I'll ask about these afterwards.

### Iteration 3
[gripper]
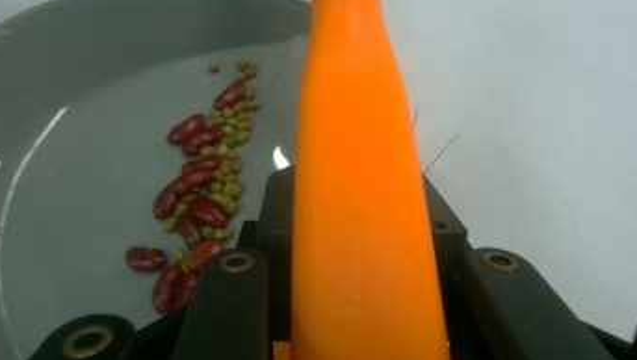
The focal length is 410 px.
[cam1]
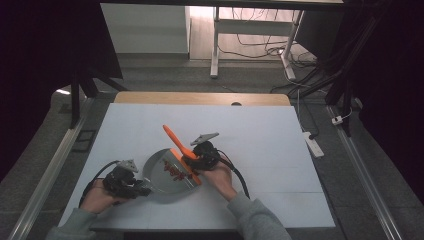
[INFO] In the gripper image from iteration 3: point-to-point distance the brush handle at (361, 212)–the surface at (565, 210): 9.5 cm.

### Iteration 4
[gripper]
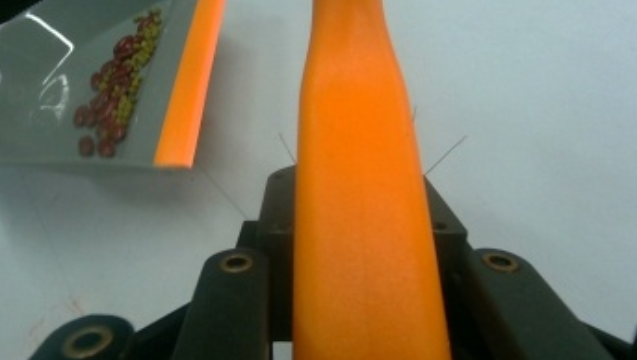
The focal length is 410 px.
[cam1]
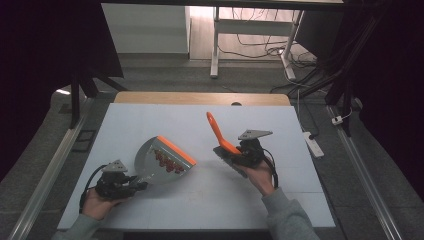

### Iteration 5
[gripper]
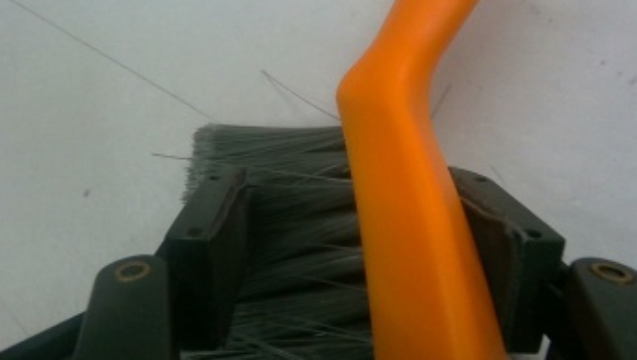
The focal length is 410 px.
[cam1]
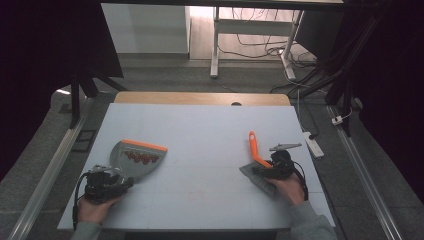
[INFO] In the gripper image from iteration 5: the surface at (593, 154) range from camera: 11.0 cm.
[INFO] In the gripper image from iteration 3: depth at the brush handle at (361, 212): 7.3 cm.
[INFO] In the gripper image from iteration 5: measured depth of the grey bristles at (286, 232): 10.1 cm.
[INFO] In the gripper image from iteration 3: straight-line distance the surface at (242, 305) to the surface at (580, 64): 16.2 cm.
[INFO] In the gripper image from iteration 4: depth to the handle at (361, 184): 7.6 cm.
